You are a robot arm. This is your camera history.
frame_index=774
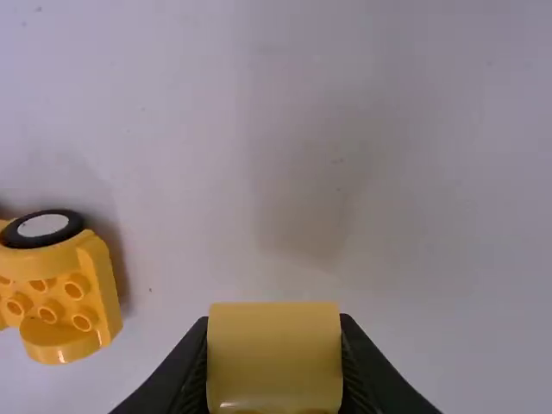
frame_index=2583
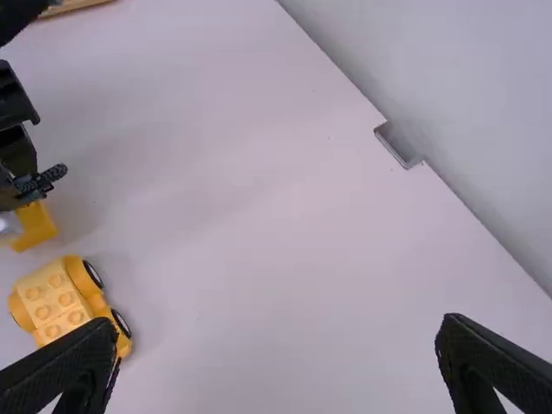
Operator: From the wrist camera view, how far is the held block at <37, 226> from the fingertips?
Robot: Approximately 10.7 inches.
